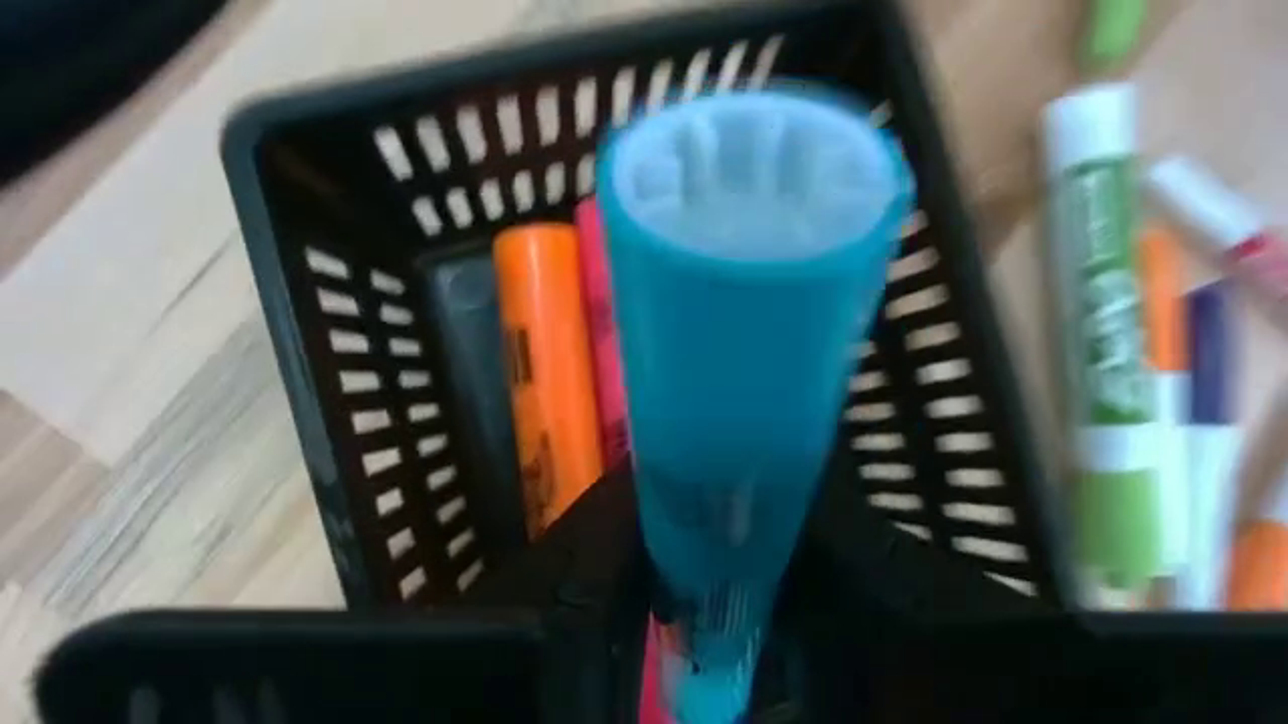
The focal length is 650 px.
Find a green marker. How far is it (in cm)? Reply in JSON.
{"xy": [1089, 119], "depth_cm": 15.7}
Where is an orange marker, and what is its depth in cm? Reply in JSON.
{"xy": [534, 252], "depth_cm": 13.5}
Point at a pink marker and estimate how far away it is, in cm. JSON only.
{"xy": [606, 391], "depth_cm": 13.9}
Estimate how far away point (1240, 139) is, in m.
0.179
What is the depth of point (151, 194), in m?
0.143
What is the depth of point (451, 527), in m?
0.132
